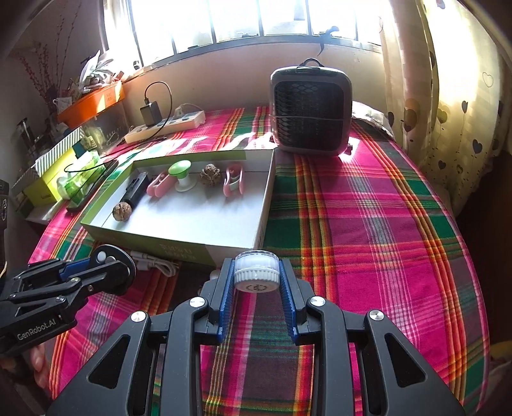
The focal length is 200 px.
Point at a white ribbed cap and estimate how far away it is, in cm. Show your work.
Position in the image: (256, 268)
Opposite edges: (234, 271), (278, 271)
Size in pixels = 278 − 234 = 44 px
Actual size ≈ 2.4 cm
Depth = focal length × actual size / size in pixels = 200 × 2.4 / 44 = 10.9 cm
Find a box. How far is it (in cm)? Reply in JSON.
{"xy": [196, 226], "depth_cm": 20.8}
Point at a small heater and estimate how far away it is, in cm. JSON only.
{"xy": [310, 99], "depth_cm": 21.5}
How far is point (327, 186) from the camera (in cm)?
23.0
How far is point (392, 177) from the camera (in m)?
0.230
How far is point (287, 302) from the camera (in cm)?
8.3
